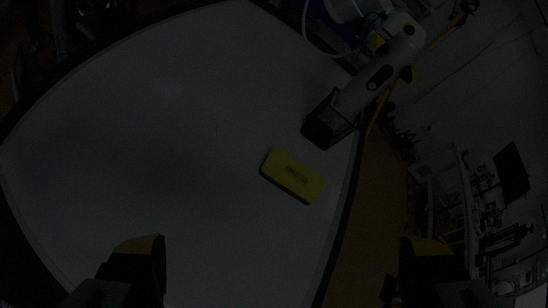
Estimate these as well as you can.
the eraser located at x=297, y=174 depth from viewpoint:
34 cm.
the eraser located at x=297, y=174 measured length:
12 cm.
